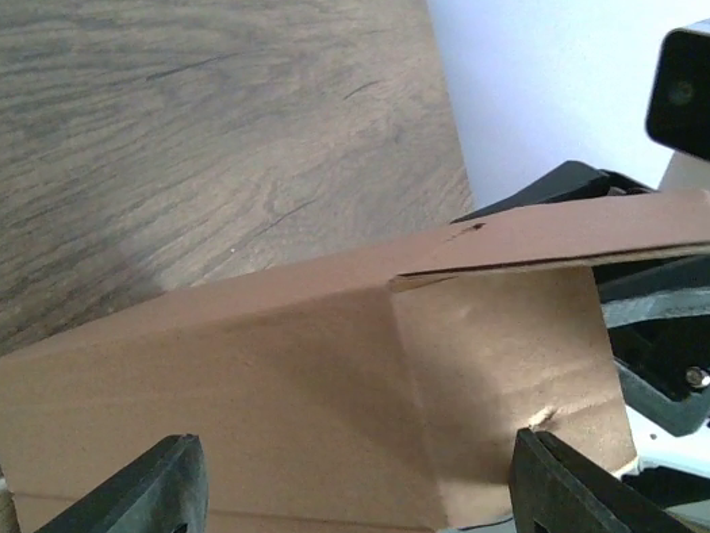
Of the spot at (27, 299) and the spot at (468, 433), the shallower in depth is the spot at (468, 433).
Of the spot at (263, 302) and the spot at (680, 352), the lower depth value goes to the spot at (263, 302).
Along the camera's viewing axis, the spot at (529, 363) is 0.094 meters out.
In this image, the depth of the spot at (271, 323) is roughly 0.109 meters.
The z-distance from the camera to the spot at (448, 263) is 0.093 meters.
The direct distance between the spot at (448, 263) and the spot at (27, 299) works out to 0.190 meters.
